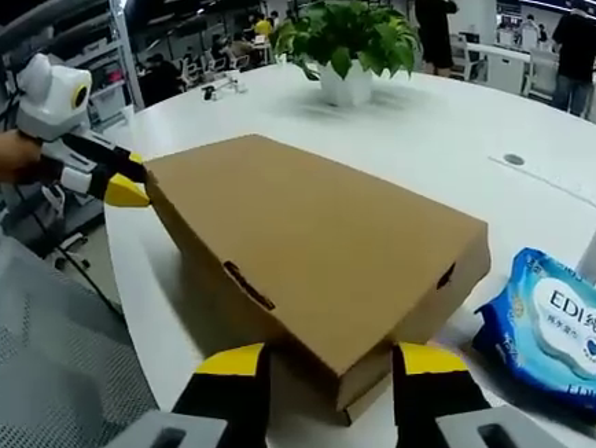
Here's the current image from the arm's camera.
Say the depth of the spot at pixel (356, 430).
around 16.2 cm
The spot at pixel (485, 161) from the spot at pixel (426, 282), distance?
around 40.1 cm
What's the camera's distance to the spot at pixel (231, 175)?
around 24.4 cm
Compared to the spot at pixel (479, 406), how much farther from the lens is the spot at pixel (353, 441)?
around 9.9 cm
